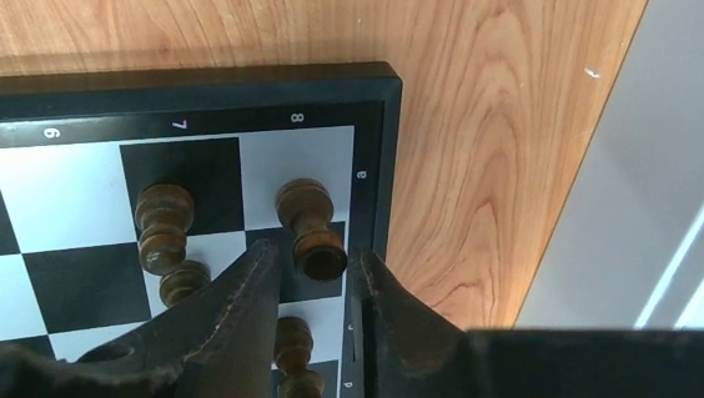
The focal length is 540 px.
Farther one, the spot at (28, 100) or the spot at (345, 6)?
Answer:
The spot at (345, 6)
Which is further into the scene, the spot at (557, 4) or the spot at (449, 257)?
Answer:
The spot at (449, 257)
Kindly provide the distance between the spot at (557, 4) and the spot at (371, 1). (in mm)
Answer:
61 mm
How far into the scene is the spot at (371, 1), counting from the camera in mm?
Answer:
153 mm
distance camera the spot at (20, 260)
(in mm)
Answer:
149 mm
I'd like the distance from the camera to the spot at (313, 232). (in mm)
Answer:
149 mm
